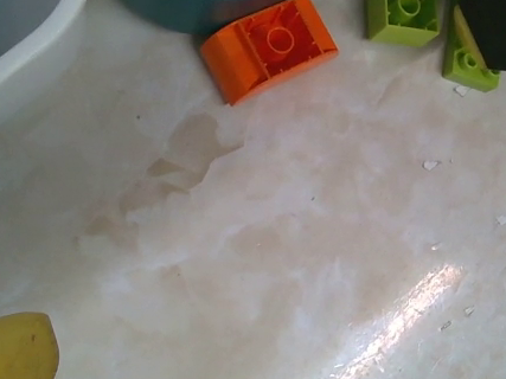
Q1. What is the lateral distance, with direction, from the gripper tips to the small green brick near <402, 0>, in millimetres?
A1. right 60 mm

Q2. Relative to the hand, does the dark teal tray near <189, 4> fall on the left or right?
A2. left

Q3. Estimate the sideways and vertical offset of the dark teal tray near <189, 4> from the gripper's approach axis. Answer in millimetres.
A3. left 40 mm / up 51 mm

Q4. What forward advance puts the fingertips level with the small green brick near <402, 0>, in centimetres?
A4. 19.3 cm

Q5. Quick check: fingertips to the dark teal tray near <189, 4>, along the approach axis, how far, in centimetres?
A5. 12.4 cm

